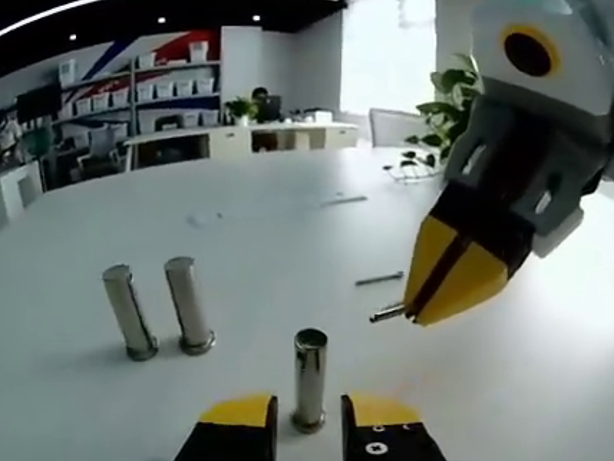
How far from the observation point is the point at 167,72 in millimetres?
4257

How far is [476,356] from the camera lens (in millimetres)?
185

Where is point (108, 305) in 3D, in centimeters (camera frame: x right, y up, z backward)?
(-18.1, -6.3, -22.9)

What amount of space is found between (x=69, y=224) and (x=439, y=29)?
10.577 ft

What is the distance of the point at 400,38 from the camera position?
2.960 meters

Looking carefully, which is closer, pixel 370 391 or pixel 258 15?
pixel 370 391

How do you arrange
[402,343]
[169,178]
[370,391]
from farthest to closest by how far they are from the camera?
[169,178], [402,343], [370,391]

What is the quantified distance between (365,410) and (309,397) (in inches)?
1.79

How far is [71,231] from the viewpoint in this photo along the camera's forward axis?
393 millimetres

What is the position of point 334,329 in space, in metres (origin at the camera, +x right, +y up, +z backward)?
(0.021, -0.073, -0.216)

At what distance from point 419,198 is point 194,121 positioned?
487.9 cm

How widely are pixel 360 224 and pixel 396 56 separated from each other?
11.612 feet

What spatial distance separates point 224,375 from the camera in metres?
0.172

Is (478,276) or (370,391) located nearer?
(478,276)

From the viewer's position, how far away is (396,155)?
3.596 ft

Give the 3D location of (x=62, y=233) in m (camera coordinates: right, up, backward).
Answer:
(-0.406, 0.008, -0.388)

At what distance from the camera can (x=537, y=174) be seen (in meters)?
0.114

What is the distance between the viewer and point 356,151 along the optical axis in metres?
1.143

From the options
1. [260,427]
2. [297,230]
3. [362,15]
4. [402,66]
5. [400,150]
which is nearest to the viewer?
[260,427]

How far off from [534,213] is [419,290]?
0.066 m

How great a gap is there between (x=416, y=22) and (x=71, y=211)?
3611mm

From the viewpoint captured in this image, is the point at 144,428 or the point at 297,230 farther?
the point at 297,230

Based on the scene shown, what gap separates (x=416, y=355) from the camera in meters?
0.190
